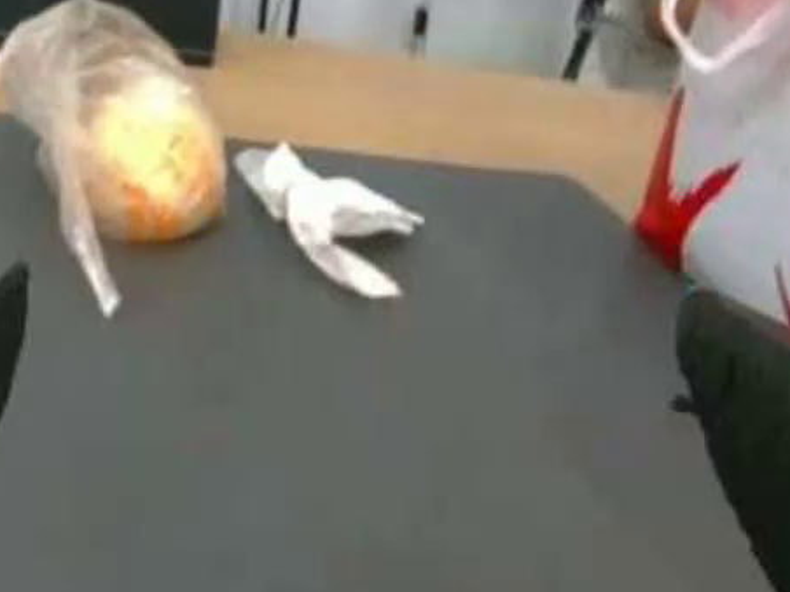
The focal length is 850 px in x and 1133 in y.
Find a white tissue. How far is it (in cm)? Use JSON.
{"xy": [327, 212], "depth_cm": 43.2}
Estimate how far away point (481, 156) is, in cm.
66.3
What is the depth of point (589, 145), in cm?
74.7
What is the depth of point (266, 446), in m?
0.313
